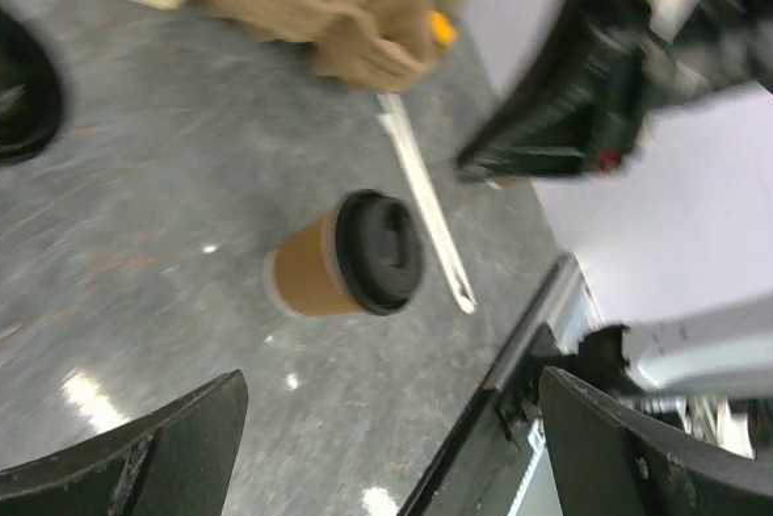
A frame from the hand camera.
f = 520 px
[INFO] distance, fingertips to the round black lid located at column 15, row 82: 28.6cm
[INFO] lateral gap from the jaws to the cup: left: 2.5cm
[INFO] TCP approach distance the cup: 15.9cm
